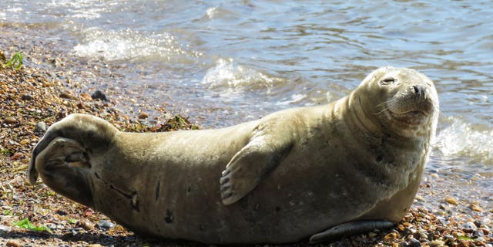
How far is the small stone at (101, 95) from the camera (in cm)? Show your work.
Edges: (90, 96), (108, 99)
True size ≈ 21.6 cm
Apparent size = √((108 - 90)² + (99 - 96)²) = 18 px
Focal length ≈ 1460 px
Distance = focal length · true size / apparent size = 1460 · 21.6 / 18 = 1752.0 cm
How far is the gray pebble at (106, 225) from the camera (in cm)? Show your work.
Edges: (97, 223), (114, 225)
True size ≈ 12.9 cm
Apparent size = √((114 - 97)² + (225 - 223)²) = 17 px
Distance = focal length · true size / apparent size = 1460 · 12.9 / 17 = 1107.9 cm
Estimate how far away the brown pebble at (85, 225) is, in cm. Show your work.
Edges: (77, 221), (94, 229)
True size ≈ 12.9 cm
Apparent size = √((94 - 77)² + (229 - 221)²) = 19 px
Distance = focal length · true size / apparent size = 1460 · 12.9 / 19 = 991.3 cm
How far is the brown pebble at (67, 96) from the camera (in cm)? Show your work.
Edges: (59, 95), (76, 98)
True size ≈ 19.6 cm
Apparent size = √((76 - 59)² + (98 - 95)²) = 17 px
Distance = focal length · true size / apparent size = 1460 · 19.6 / 17 = 1683.3 cm
